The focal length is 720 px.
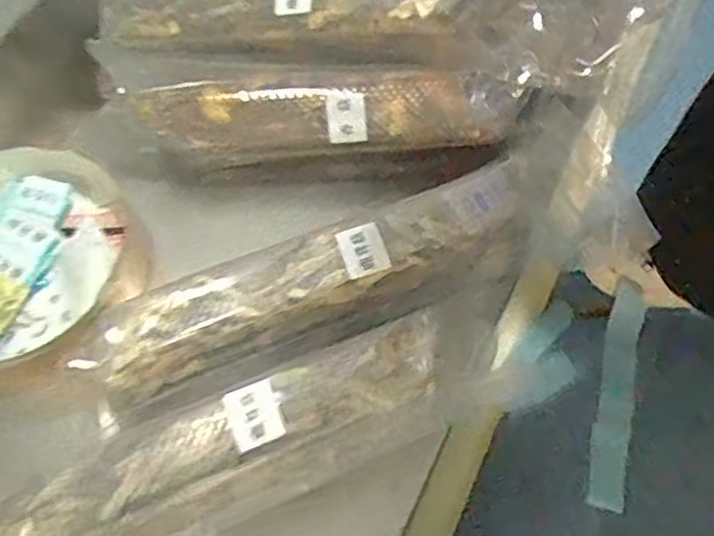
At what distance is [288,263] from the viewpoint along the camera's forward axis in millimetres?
512

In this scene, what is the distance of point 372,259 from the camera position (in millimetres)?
498

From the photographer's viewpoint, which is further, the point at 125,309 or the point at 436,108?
the point at 436,108

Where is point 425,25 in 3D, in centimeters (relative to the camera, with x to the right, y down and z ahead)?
(5.2, -18.2, 54.3)

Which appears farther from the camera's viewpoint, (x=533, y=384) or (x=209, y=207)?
(x=533, y=384)

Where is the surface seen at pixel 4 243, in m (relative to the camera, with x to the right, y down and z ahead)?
(-0.273, -0.019, 0.558)

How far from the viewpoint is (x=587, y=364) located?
924 mm

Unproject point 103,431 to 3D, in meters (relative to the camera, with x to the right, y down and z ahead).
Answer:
(-0.177, 0.114, 0.503)

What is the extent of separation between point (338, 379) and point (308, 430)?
3.8 cm

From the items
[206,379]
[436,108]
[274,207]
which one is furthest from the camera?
[274,207]

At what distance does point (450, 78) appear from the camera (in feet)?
1.832

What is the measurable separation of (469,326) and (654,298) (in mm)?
480

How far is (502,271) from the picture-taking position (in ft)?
1.782

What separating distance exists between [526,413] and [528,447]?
0.140 feet

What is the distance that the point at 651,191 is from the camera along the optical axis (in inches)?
34.63

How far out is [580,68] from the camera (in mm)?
589

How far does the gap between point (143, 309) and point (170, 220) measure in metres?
0.153

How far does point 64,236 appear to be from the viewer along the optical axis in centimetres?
57.4

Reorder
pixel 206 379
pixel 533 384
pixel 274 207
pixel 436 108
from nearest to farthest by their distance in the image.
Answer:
1. pixel 206 379
2. pixel 436 108
3. pixel 274 207
4. pixel 533 384

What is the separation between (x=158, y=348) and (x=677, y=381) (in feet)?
2.240

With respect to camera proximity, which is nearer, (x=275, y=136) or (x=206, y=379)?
(x=206, y=379)

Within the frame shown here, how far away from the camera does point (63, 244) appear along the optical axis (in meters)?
0.574

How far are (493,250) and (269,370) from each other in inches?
7.37
